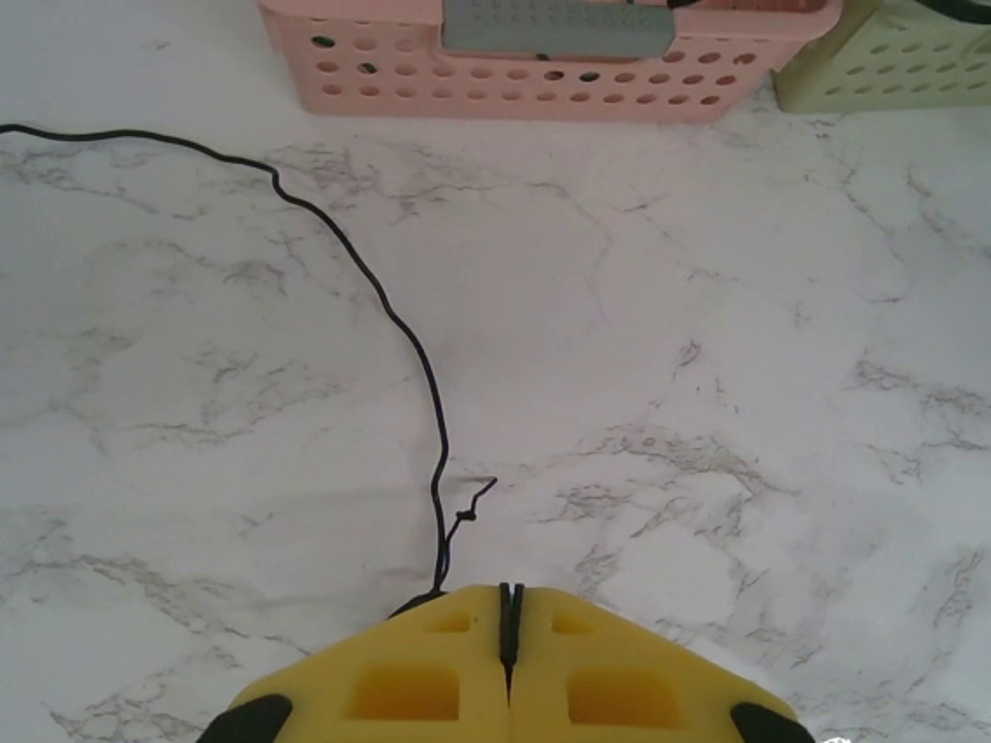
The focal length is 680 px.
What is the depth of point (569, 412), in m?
0.291
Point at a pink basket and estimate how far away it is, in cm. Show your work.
Position in the image: (362, 56)
Endpoints: (288, 61), (787, 61)
Size in the image = 787 − 288 = 499 px
Actual size ≈ 19.7 cm
Distance from the camera = focal length × actual size ÷ size in the image = 680 × 19.7 ÷ 499 = 26.8 cm
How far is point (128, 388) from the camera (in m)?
0.268
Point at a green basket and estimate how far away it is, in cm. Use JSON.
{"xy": [894, 56], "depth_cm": 28.0}
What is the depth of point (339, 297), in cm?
28.5
